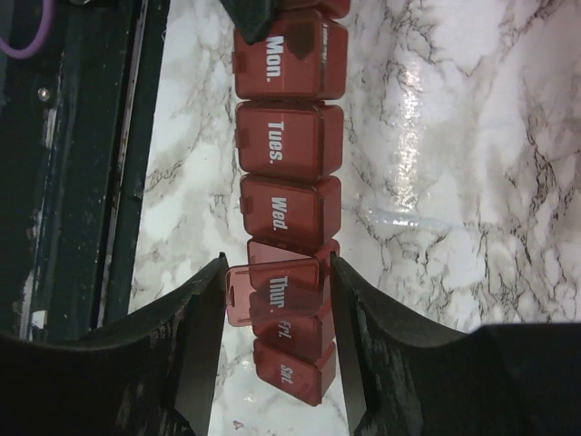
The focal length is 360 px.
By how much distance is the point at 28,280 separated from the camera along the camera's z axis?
318mm

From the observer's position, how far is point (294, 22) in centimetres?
11.6

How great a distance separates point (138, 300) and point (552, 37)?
37.4cm

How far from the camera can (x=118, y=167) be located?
0.313 meters

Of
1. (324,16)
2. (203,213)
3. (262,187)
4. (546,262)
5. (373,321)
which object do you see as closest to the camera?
(373,321)

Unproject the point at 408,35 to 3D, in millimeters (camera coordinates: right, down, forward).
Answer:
(87, -140, 268)

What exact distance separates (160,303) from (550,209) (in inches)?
10.31

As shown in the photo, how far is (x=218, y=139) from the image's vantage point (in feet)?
0.962

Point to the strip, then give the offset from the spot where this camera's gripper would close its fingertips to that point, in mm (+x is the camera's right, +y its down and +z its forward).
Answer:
(288, 145), offset (4, -47, -18)

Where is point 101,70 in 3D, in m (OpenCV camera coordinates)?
(-0.172, -0.134, 0.317)

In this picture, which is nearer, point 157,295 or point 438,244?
point 438,244

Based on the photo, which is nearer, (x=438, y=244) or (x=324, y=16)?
(x=324, y=16)

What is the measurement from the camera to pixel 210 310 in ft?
0.379

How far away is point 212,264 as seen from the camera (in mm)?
134

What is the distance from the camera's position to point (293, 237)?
143mm

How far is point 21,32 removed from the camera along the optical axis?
33.4 cm

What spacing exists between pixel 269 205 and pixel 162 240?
185mm

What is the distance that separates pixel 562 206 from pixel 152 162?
315 millimetres
